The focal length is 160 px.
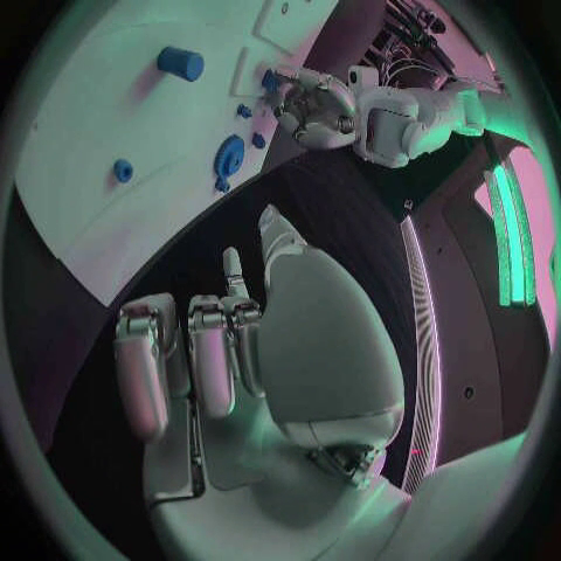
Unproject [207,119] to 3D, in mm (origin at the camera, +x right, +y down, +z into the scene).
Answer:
(-80, -148, 134)

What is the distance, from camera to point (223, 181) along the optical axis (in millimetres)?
237

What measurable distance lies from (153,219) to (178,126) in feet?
0.316

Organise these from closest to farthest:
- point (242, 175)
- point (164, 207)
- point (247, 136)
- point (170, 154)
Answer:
point (170, 154) → point (164, 207) → point (247, 136) → point (242, 175)

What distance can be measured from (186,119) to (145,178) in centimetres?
6.1

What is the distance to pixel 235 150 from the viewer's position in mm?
203

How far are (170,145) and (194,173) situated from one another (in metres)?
0.067

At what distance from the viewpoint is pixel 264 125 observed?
0.792 ft

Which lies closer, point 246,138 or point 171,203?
point 171,203

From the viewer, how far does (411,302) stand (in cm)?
131.3

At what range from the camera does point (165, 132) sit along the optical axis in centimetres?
9.6

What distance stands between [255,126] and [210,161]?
0.100 meters

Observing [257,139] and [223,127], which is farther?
[257,139]

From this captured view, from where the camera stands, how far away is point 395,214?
2.068 meters

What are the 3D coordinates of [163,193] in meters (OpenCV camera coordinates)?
(-0.135, -0.083, 0.146)

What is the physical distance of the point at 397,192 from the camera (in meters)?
1.935

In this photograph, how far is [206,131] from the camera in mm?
146

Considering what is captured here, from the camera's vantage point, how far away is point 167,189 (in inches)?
5.93

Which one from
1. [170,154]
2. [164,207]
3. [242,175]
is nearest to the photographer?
[170,154]

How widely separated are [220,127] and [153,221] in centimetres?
12.9

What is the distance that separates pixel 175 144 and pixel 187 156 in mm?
29

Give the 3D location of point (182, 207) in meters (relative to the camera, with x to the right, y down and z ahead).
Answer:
(-0.140, -0.087, 0.200)

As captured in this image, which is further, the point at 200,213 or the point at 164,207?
the point at 200,213
